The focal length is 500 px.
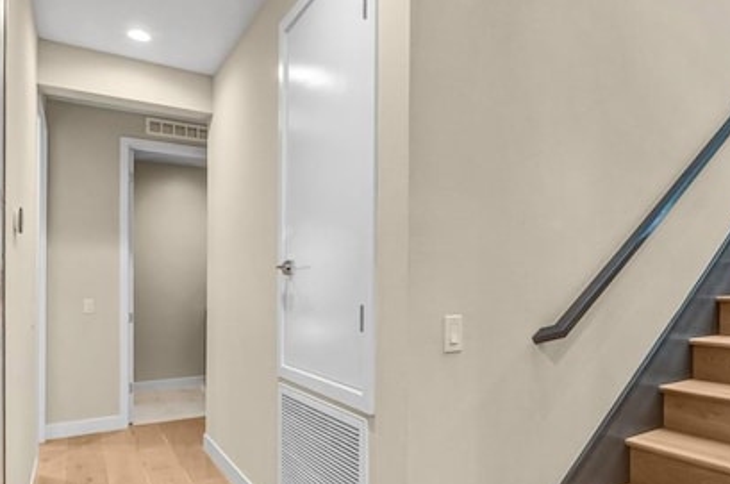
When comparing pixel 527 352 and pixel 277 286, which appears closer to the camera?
pixel 527 352

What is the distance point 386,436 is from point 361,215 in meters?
0.79

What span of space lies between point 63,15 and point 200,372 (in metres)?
4.16

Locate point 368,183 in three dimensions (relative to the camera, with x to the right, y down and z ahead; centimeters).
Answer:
(2, -20, 181)

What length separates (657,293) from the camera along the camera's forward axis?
2.28 meters

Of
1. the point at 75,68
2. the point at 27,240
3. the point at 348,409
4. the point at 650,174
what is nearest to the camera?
the point at 348,409

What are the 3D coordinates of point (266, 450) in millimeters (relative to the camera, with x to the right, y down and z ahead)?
(-528, 1138, 2617)

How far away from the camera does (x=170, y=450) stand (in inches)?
144

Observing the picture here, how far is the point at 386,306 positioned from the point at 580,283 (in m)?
0.86

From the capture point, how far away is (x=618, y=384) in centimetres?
208

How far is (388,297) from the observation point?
65.5 inches

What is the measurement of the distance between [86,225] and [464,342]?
366cm

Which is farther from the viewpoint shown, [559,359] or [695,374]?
[695,374]

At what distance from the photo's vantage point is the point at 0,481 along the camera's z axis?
5.38 feet

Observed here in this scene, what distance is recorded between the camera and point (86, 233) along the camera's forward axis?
4.19 m

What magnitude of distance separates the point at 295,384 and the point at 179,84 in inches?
100

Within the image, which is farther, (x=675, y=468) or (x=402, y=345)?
(x=675, y=468)

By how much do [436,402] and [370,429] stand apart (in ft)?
0.97

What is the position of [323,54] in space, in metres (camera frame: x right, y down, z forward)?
(-0.17, -0.78, 2.21)

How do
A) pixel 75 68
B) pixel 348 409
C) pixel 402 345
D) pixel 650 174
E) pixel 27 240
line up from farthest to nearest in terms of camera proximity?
pixel 75 68, pixel 27 240, pixel 650 174, pixel 348 409, pixel 402 345

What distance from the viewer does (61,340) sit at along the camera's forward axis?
4.02 m

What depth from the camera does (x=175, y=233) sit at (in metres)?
6.02

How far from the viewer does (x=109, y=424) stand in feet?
13.5
